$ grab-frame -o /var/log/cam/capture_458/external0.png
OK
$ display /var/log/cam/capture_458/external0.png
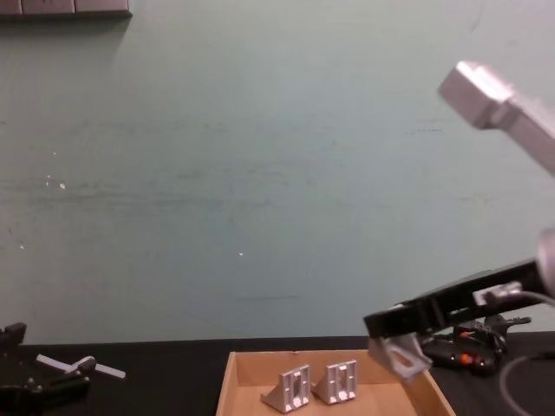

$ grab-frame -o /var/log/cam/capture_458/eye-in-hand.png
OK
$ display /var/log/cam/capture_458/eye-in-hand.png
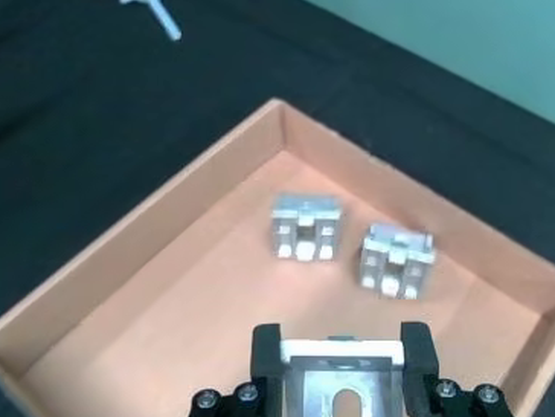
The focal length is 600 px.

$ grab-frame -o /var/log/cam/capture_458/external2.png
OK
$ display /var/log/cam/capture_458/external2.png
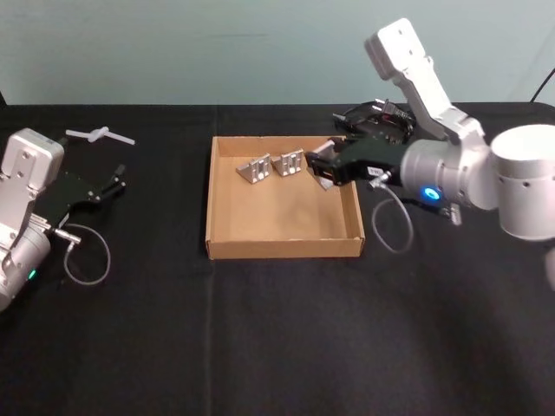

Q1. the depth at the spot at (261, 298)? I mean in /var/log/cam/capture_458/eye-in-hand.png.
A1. 12.8 in

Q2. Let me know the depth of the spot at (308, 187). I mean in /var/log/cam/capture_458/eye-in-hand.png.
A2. 14.5 in

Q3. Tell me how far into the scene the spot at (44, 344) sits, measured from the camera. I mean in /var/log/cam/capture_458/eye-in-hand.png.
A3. 12.1 in

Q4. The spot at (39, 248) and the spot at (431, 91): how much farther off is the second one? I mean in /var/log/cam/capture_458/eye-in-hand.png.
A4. 2.4 in

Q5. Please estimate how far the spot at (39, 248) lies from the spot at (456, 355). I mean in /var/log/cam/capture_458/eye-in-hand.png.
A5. 9.3 in

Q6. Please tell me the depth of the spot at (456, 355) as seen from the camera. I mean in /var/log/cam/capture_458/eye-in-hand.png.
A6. 12.0 in

